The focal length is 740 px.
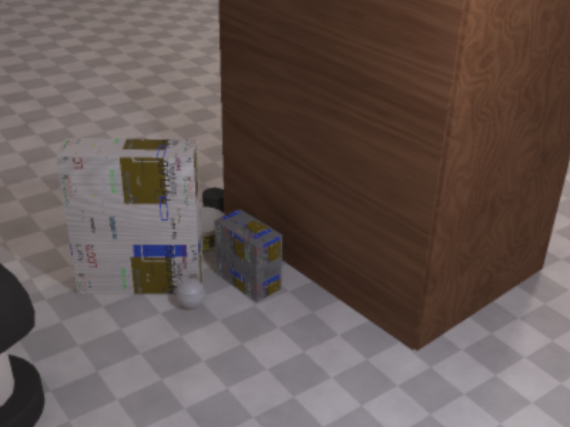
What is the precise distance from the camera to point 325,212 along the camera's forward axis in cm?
101.1

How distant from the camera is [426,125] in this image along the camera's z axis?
0.817 meters

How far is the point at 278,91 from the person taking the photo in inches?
39.52

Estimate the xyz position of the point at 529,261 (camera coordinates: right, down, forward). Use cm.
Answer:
(36.3, 7.1, 108.1)

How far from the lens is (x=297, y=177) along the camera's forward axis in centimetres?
103.5

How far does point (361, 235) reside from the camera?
0.968 metres

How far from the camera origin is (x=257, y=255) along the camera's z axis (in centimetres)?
100.2

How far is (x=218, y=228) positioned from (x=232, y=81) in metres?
0.215

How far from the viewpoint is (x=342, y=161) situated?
3.110 feet

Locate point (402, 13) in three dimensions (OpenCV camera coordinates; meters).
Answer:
(0.127, -0.215, 0.792)

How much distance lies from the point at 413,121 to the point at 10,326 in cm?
48.8

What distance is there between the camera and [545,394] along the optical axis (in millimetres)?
896
